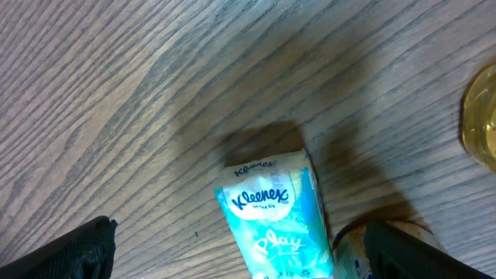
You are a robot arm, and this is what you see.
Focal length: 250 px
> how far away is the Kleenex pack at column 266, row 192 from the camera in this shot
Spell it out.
one hundred twenty-eight millimetres
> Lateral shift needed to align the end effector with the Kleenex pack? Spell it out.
ten millimetres right
